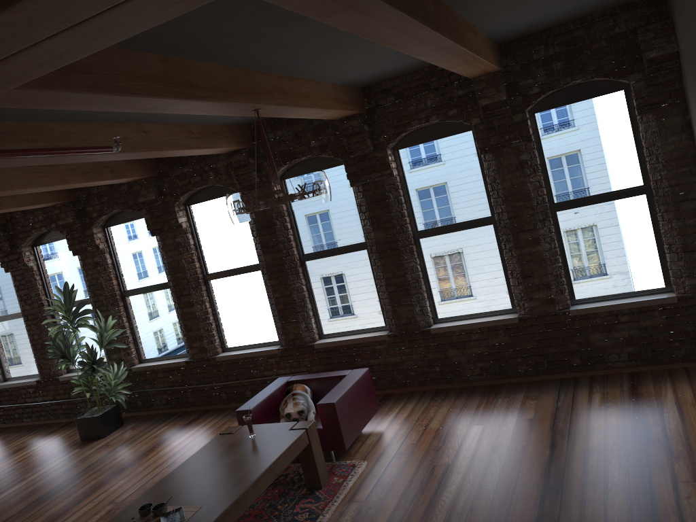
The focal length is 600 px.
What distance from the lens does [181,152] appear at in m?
6.00

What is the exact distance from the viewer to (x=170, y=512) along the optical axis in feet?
13.1

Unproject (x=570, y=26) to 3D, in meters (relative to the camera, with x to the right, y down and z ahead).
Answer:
(2.05, -1.90, 5.55)

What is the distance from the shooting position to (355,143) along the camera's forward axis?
6.41 meters

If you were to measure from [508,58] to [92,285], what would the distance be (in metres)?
6.27

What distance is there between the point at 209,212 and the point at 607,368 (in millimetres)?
4952

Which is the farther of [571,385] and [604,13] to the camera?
[571,385]

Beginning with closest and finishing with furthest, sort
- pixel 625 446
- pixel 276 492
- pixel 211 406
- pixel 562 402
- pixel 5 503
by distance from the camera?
pixel 625 446
pixel 276 492
pixel 562 402
pixel 5 503
pixel 211 406

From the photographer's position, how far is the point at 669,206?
552 centimetres

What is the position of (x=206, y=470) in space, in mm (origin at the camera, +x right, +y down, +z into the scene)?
(-1081, 1806, 4592)

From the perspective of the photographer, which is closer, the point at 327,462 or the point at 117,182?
the point at 327,462

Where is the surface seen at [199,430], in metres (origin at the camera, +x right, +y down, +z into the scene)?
(-1.78, 2.37, 7.22)

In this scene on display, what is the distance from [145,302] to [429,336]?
13.5ft

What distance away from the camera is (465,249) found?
6.48 metres

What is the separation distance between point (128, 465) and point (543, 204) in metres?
5.26

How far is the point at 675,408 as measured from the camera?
16.1 feet

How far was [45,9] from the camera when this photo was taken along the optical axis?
177cm

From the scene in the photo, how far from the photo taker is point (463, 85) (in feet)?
19.7

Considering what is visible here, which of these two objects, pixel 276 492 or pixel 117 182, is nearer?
pixel 276 492

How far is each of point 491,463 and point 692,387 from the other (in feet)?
6.43

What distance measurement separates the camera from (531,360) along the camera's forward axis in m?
6.22

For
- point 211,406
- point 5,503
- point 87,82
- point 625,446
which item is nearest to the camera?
point 87,82

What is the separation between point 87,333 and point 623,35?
792 centimetres
